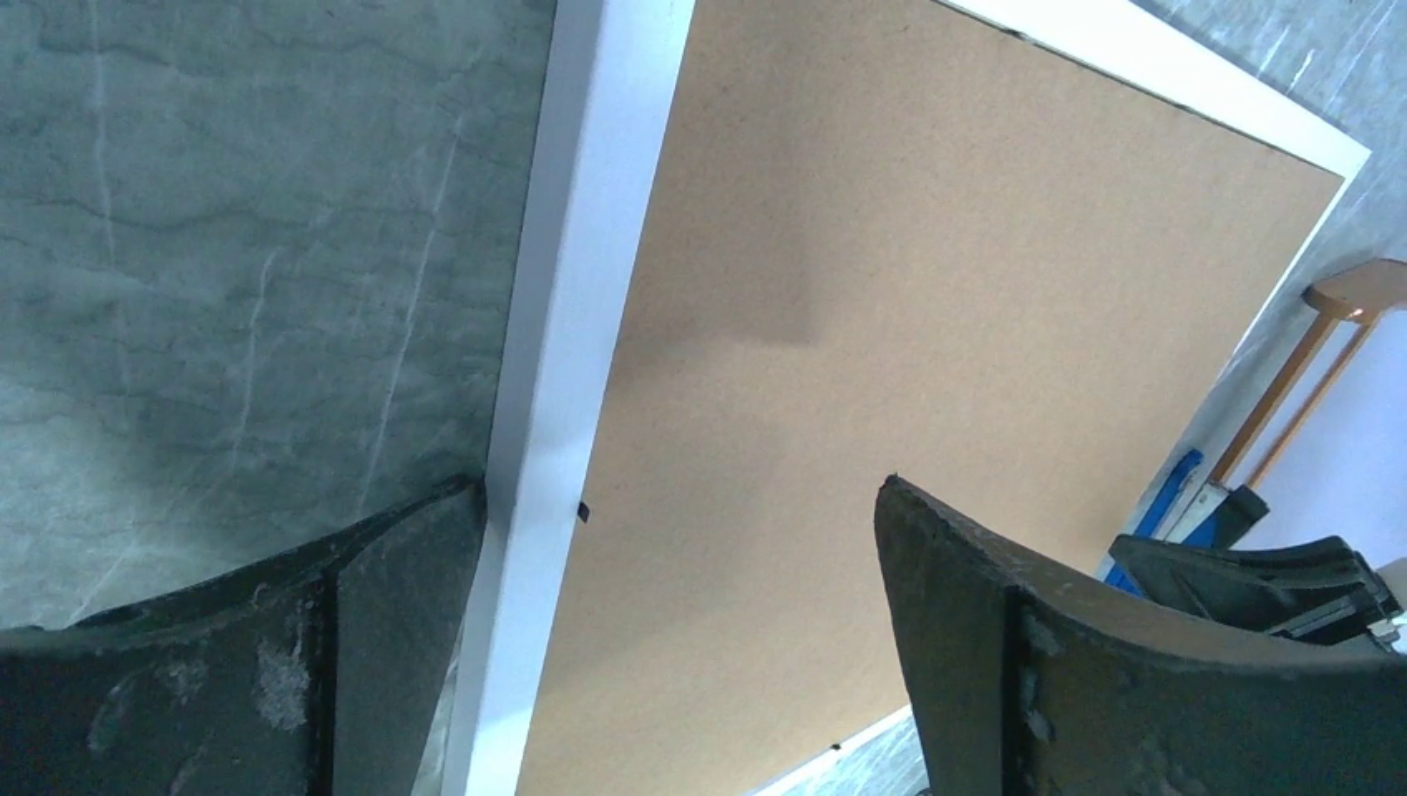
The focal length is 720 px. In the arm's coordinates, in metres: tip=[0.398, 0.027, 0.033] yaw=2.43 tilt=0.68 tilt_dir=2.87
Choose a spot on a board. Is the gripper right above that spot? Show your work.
Board: at (929, 332)
Spot straight below the gripper: (629, 443)
Gap right in the image ≈ 0.103 m
Gap up in the image ≈ -0.004 m
Image right, in the arm's axes = (cos(yaw), sin(yaw)) = (cos(2.43), sin(2.43)) = (-0.757, 0.653)
Image up, in the arm's axes = (-sin(yaw), cos(yaw)) = (-0.653, -0.757)
Move = gap right × image right + gap up × image up = 0.103 × (-0.757, 0.653) + (-0.004) × (-0.653, -0.757) = (-0.075, 0.070) m
New position = tip + move = (0.398, 0.027) + (-0.075, 0.070) = (0.323, 0.097) m
Length of the move = √((-0.075)² + 0.070²) = 0.103 m
Lined up (within 0.02 m)? 0.103 ≥ 0.02, so no
